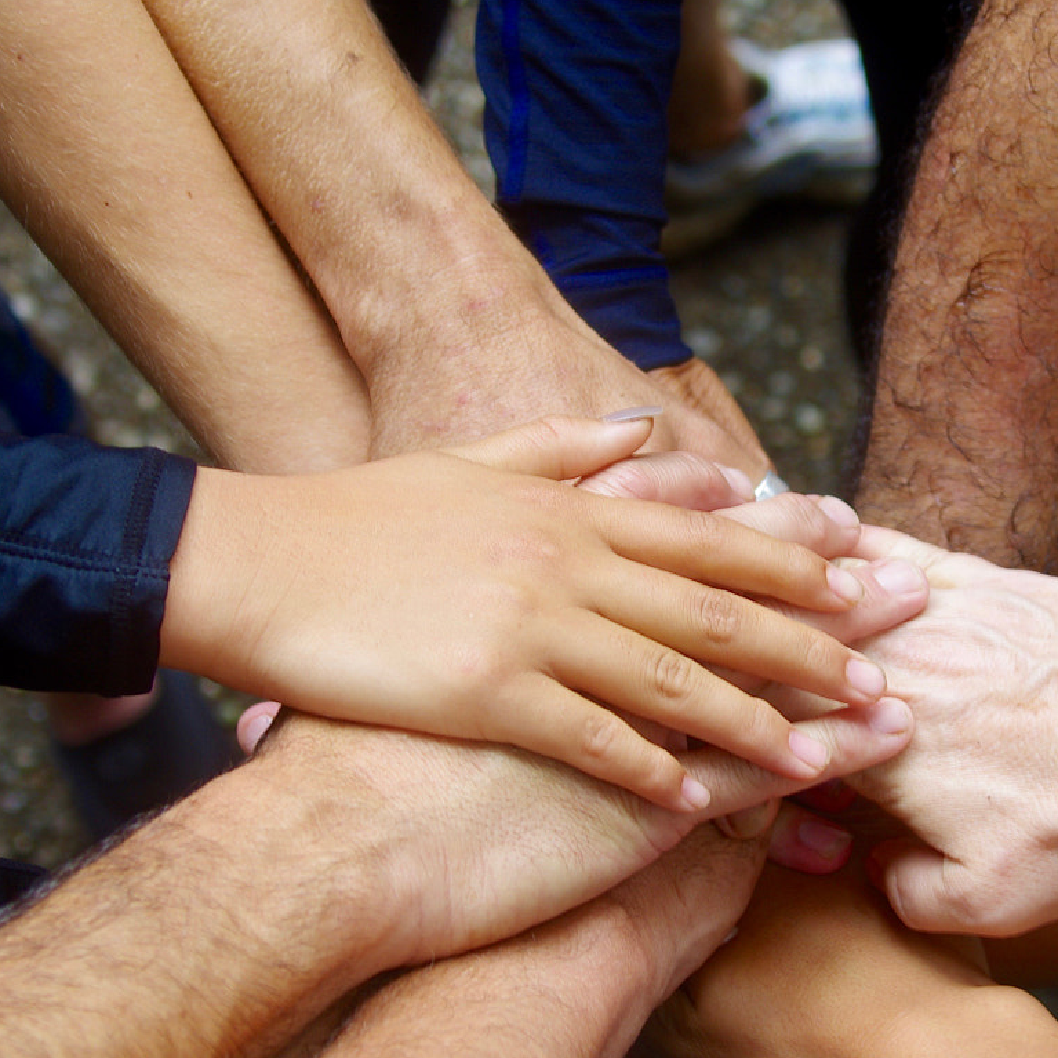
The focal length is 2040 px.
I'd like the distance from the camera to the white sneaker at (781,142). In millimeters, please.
I'd estimate 1151 mm.

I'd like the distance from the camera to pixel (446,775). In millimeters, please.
I'd estimate 563 mm.

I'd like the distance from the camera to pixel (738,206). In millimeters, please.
I'd estimate 1145 mm.

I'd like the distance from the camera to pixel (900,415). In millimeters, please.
I'd estimate 685 mm.

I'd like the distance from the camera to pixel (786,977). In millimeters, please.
I'd estimate 603 mm.

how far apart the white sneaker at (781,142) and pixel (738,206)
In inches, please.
About 1.7 in.

